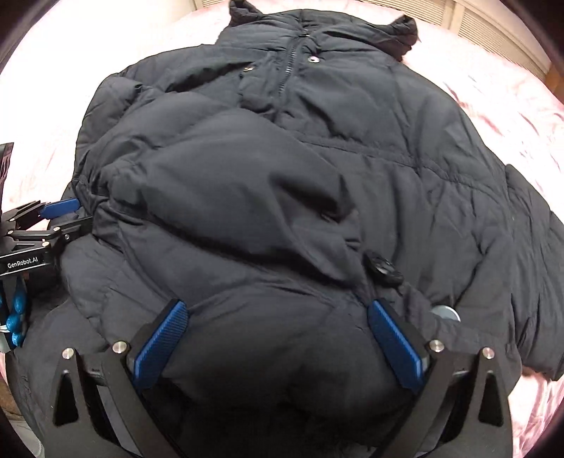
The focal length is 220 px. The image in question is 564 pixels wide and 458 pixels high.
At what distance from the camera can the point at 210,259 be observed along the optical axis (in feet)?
0.384

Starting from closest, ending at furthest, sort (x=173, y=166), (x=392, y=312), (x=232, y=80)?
(x=392, y=312) → (x=173, y=166) → (x=232, y=80)

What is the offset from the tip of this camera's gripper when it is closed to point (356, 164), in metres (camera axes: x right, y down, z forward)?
(0.057, -0.091, 0.019)

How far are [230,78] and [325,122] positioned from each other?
0.405ft

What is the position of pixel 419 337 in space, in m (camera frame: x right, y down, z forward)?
(0.057, 0.041, 0.067)

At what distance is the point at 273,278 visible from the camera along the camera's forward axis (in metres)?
0.116

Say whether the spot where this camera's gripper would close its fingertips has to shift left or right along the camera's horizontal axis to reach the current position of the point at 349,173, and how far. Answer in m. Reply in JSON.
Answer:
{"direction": "right", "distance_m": 0.050}

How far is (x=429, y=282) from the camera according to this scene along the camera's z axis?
112 mm

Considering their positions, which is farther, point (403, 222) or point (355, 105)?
point (355, 105)

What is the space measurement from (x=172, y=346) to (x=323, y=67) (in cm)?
26.9

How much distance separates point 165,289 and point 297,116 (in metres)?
0.169

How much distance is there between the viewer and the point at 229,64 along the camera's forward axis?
187 mm

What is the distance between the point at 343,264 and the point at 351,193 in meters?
0.055

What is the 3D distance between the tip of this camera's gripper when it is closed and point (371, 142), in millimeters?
137

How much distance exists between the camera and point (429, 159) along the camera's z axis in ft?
0.441

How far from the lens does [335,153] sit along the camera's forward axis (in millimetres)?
154

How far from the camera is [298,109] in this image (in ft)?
0.552

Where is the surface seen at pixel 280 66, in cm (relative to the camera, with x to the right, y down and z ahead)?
(0.2, -18.3, 18.0)

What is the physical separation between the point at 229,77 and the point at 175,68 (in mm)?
83

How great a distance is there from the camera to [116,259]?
124 mm

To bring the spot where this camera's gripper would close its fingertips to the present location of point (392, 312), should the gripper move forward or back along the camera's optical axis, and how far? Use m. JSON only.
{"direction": "back", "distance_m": 0.042}

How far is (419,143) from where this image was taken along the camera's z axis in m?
0.138

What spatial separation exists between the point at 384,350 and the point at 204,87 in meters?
0.274

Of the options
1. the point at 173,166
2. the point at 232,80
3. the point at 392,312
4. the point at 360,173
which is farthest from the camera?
the point at 232,80

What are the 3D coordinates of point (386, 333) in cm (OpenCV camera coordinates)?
(4.9, 4.4, 8.4)

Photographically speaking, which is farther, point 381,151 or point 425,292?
point 381,151

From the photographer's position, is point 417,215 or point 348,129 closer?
point 417,215
